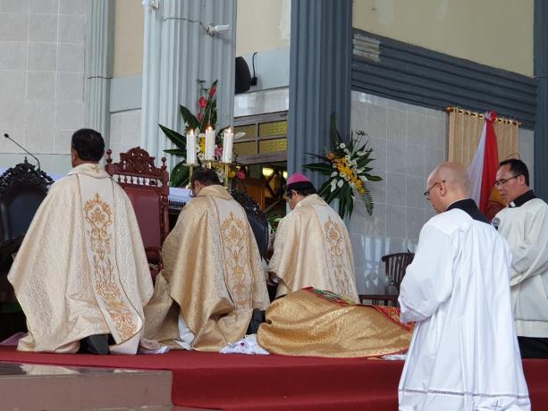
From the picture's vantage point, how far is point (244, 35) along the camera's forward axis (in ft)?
41.6

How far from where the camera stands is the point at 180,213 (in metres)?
7.00

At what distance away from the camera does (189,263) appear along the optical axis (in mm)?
6580

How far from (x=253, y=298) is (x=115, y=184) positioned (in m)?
1.55

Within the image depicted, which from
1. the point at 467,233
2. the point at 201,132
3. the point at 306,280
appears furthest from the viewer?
the point at 201,132

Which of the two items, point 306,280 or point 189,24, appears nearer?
point 306,280

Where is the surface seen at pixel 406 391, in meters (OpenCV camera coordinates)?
(0.62, 0.87, 4.67)

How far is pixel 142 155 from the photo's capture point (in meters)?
7.27

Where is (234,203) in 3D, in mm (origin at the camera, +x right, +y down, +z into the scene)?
(-274, -16, 6987)

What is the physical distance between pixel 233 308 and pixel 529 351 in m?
2.05

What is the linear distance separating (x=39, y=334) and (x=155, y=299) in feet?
4.08

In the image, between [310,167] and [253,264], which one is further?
[310,167]

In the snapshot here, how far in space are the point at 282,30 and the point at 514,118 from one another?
10.8 feet

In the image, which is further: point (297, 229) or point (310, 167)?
point (310, 167)

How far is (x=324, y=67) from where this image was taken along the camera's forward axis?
10.9 m

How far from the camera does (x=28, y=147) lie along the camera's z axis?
41.6ft

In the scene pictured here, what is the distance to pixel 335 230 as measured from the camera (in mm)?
8160

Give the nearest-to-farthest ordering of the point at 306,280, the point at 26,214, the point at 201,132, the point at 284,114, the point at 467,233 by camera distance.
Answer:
1. the point at 467,233
2. the point at 26,214
3. the point at 306,280
4. the point at 201,132
5. the point at 284,114

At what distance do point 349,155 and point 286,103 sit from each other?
1.68m

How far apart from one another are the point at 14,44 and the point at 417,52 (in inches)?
200

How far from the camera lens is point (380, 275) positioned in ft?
36.8

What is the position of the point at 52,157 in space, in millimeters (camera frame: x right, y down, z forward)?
(-2786, -601, 12644)

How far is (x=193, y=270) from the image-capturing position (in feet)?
21.6
